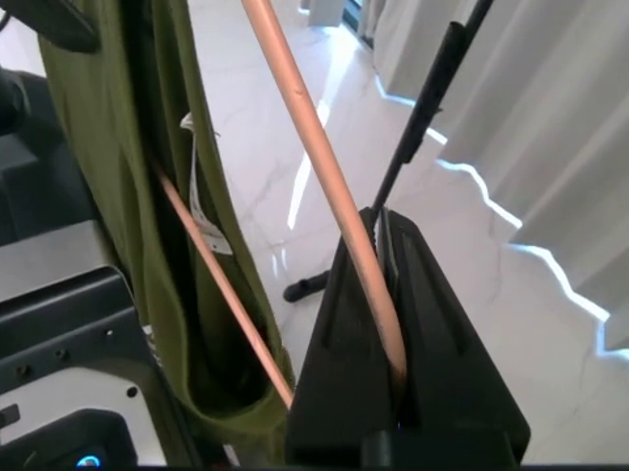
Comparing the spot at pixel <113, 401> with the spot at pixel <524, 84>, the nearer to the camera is the spot at pixel <113, 401>.
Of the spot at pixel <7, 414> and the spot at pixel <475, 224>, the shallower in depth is the spot at pixel <7, 414>.
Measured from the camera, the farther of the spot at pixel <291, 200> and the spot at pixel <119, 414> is the spot at pixel <291, 200>.
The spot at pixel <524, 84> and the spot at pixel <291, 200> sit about three feet from each other.
